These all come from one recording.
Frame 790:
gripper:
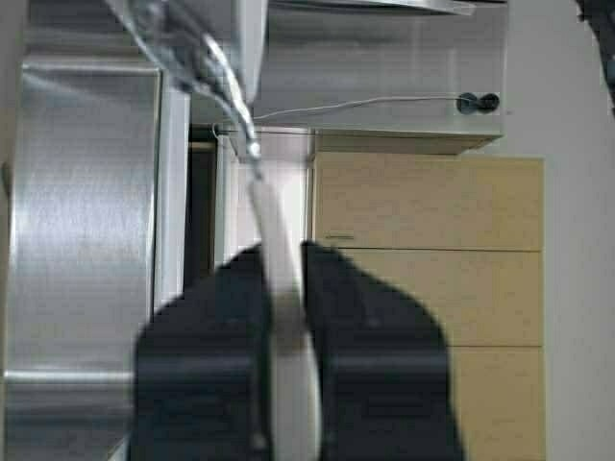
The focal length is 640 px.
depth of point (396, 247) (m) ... 1.81
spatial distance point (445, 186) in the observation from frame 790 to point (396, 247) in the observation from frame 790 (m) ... 0.22
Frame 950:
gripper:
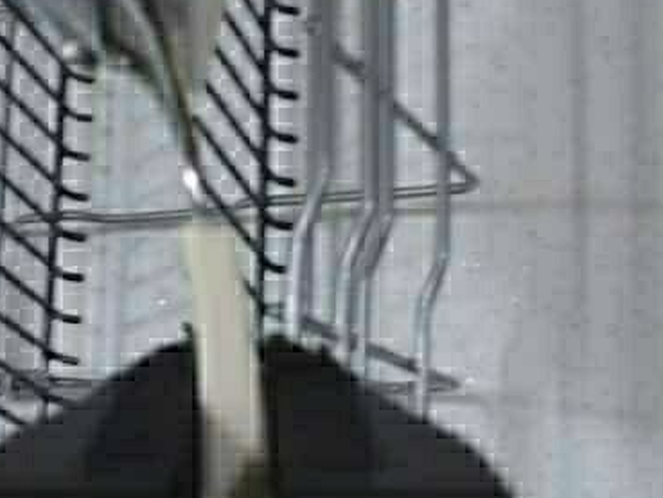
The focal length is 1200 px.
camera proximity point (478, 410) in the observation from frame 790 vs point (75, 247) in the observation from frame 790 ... point (75, 247) in the observation from frame 790
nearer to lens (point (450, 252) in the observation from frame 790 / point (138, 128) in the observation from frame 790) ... point (138, 128) in the observation from frame 790
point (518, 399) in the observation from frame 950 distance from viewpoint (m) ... 0.43
